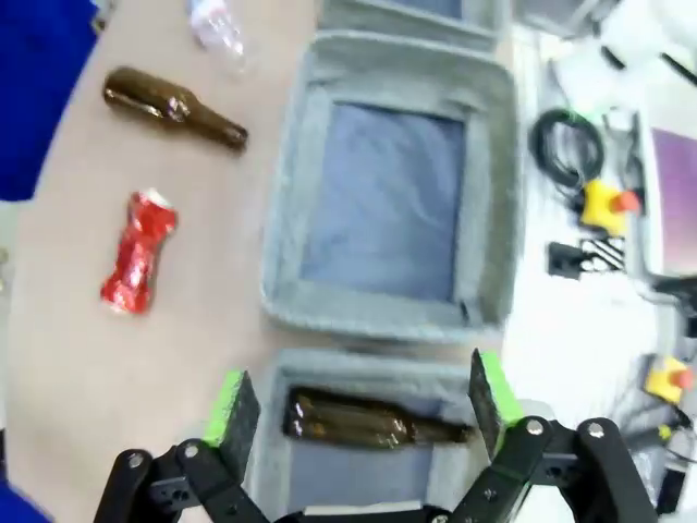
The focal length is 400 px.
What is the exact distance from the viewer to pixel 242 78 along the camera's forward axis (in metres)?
0.430

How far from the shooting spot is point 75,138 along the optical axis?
39.5 centimetres

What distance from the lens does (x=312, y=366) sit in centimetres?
32.8

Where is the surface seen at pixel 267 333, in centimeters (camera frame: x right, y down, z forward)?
(-8.3, 6.8, 39.4)

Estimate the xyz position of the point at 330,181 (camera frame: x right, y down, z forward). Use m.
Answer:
(-0.019, -0.092, 0.418)

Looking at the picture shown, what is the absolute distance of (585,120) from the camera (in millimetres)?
613

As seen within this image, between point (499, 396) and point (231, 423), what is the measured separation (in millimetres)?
83

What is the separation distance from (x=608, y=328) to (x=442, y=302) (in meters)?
0.418

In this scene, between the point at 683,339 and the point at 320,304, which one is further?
the point at 683,339

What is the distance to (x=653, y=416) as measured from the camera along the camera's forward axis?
57.7cm

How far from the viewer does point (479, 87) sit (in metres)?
0.395

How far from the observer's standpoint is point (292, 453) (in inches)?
14.83

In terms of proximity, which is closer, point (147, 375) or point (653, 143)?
point (147, 375)

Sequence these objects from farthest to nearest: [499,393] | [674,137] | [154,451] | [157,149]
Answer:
[674,137], [157,149], [154,451], [499,393]

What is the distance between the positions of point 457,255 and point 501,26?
0.288 metres

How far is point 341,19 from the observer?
0.399m

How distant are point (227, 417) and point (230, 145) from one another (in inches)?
13.45

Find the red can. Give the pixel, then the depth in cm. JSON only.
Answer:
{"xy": [139, 251], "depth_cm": 34.9}
